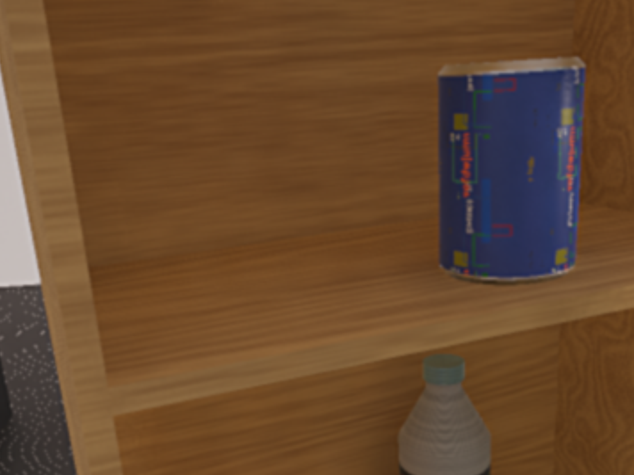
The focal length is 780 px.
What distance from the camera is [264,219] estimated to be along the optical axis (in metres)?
0.551

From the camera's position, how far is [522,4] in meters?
0.601

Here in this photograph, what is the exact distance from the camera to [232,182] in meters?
0.539

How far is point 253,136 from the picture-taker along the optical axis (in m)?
0.540

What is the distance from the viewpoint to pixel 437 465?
53.9 centimetres

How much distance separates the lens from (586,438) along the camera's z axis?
648 millimetres

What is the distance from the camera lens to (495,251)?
0.401 metres

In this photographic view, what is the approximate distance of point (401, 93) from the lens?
57.6cm
